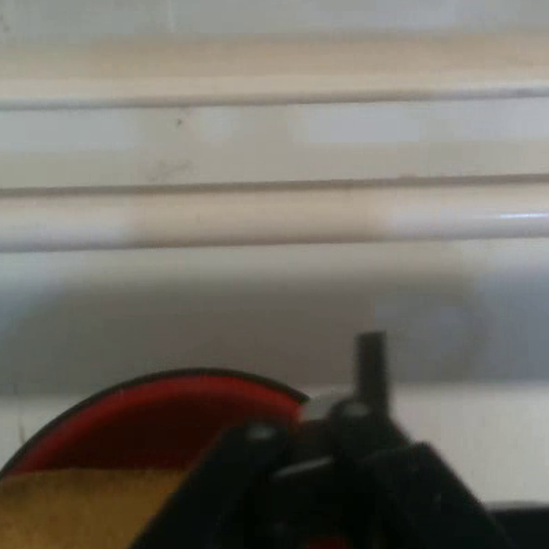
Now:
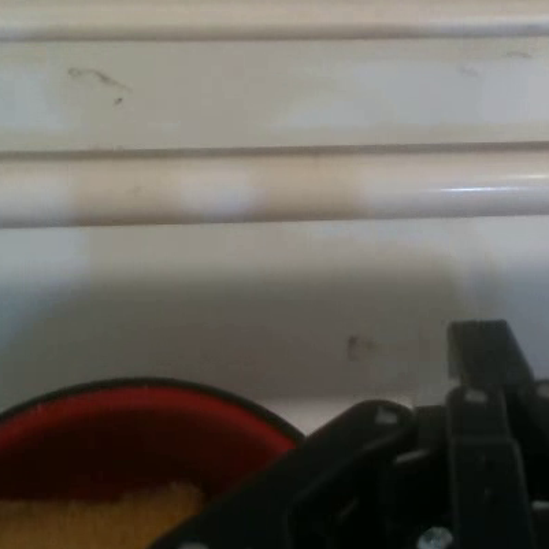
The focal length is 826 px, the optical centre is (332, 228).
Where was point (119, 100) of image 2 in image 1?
[180, 122]
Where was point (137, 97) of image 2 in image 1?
[195, 120]
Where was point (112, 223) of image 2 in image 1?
[180, 247]
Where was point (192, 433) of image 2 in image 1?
[245, 415]
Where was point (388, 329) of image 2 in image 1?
[414, 325]
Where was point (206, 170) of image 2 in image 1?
[255, 204]
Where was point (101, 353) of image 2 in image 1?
[168, 345]
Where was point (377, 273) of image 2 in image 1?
[405, 275]
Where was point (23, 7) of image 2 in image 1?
[111, 81]
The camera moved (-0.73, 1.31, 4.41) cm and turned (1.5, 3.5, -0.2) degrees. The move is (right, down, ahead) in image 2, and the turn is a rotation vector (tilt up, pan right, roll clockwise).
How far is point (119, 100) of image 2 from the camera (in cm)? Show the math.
Match in image 1: (180, 122)
Lens distortion: small
With the camera's turn undone = (180, 122) rotated by (-1.5, -3.5, 0.2) degrees = (128, 142)
Shift in y = 142 − 100 = 42 px
Pixels from centre = 142 − 228 = -86 px
Depth = (focal length × move down − pixels from centre × move ahead) / shift = (826 × 1.31 − (-86) × 4.41) / 42 = (1082.06 − (-379.26)) / 42 = 1461.32 / 42 = 34.8 cm
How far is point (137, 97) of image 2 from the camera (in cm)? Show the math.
Match in image 1: (195, 120)
Lens distortion: small
With the camera's turn undone = (195, 120) rotated by (-1.5, -3.5, 0.2) degrees = (143, 140)
Shift in y = 140 − 97 = 43 px
Pixels from centre = 140 − 228 = -88 px
Depth = (focal length × move down − pixels from centre × move ahead) / shift = (826 × 1.31 − (-88) × 4.41) / 43 = (1082.06 − (-388.08)) / 43 = 1470.14 / 43 = 34.2 cm
